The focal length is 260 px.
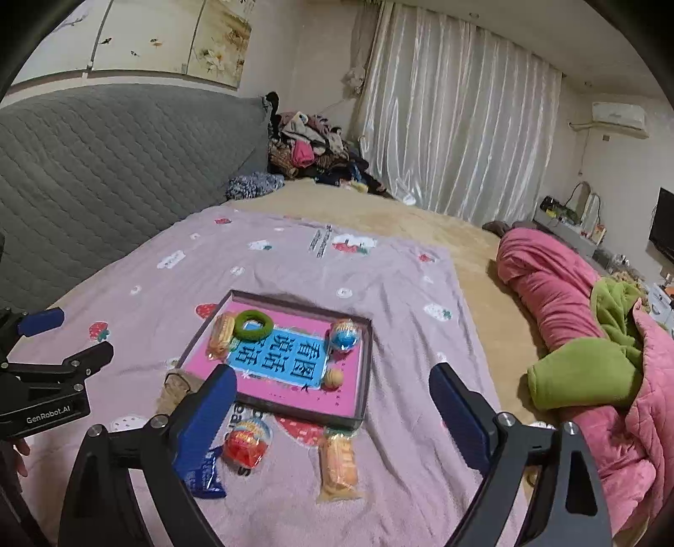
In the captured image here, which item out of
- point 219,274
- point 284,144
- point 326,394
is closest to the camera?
point 326,394

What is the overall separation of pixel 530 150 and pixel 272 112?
2.629 m

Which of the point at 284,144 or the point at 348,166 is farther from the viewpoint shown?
the point at 348,166

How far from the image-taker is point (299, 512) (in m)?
0.222

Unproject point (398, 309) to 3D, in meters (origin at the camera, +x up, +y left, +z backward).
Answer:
(-0.036, -0.147, -0.580)

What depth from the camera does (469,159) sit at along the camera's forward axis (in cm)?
208.9

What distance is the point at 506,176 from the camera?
2109mm

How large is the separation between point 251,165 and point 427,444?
1588 millimetres

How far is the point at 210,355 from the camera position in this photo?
40.4cm

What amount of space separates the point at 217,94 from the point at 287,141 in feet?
2.296

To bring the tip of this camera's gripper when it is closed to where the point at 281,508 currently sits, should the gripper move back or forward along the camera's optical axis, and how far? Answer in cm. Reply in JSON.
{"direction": "forward", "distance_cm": 9.4}

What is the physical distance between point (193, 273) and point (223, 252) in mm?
122

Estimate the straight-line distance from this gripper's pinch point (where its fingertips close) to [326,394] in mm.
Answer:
286

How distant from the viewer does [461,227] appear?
1.361 metres

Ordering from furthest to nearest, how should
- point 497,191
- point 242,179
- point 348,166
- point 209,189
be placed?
point 497,191, point 348,166, point 242,179, point 209,189

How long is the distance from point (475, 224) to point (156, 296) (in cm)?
288.0

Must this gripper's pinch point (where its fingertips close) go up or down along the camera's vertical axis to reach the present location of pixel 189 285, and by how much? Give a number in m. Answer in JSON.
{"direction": "up", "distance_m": 0.058}

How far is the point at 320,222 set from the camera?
952 millimetres

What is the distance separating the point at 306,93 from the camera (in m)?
2.036

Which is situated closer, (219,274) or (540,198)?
(219,274)

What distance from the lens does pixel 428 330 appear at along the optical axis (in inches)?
21.22

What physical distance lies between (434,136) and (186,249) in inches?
93.69

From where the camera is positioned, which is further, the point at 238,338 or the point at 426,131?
the point at 426,131

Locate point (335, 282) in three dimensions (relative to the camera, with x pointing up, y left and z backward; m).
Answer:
(0.028, -0.002, -0.633)

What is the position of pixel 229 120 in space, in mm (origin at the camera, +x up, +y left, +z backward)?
(924, 559, -1069)

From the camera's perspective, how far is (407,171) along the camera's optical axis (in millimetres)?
2223

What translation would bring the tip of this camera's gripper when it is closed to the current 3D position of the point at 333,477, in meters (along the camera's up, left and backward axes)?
(-0.182, 0.002, -0.123)
